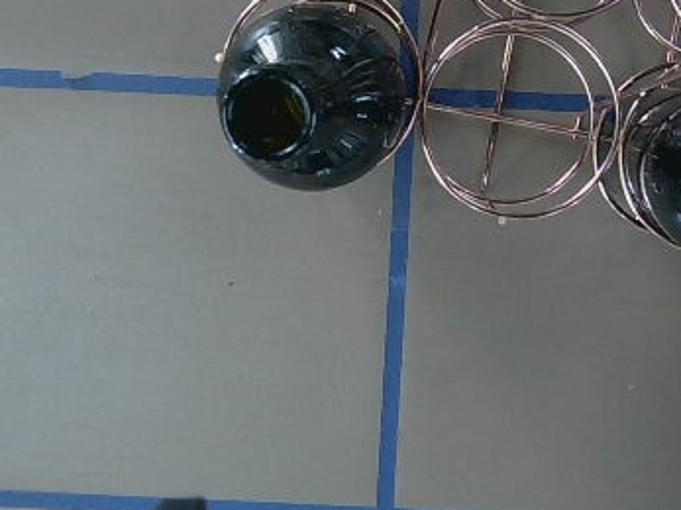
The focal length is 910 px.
1. The spot at column 146, row 432 is further than the spot at column 289, row 50 by how much, in cm?
21.0 centimeters
2. dist the spot at column 419, row 240 to the spot at column 146, row 432, in cm?
18.9 centimeters
3. Estimate the camera's range to the spot at column 63, row 65. Answer in cm.
50.4 centimeters
4. Work out how far the spot at column 454, row 48 is from the camera's viewpoint. Answer in cm.
46.7 centimeters
